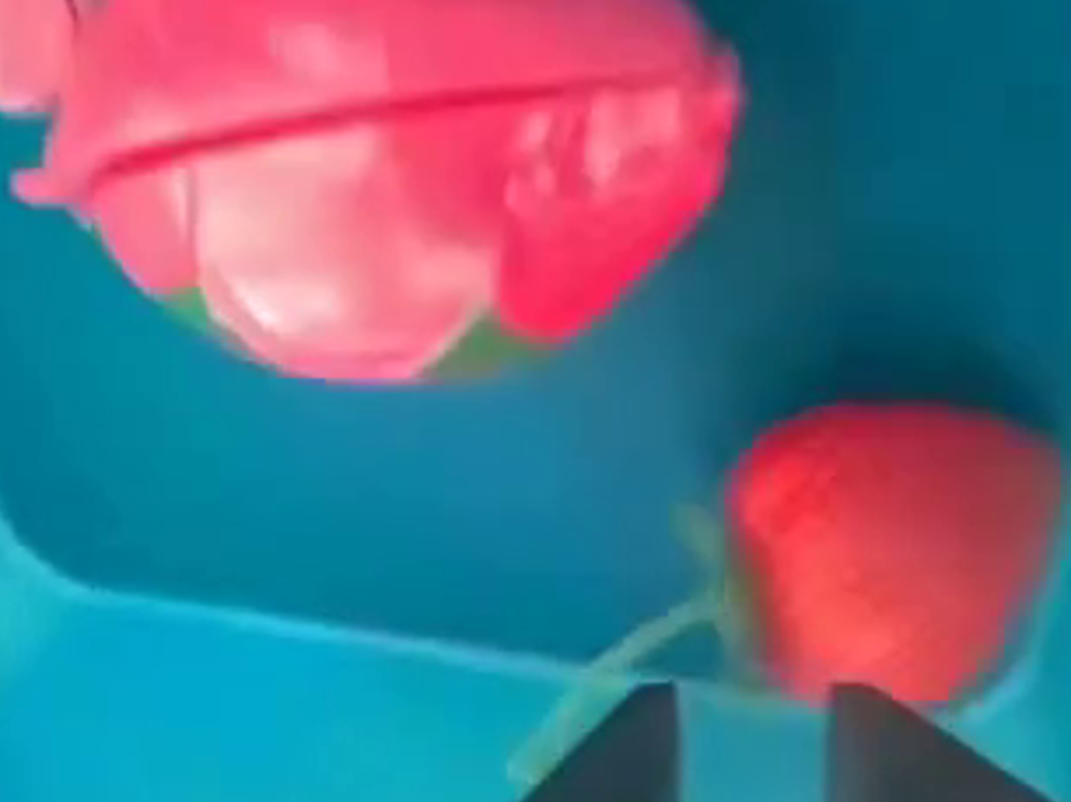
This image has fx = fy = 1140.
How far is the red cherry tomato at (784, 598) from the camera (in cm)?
14.5
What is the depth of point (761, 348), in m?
0.153
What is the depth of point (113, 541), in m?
0.193
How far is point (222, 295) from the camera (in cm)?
10.8
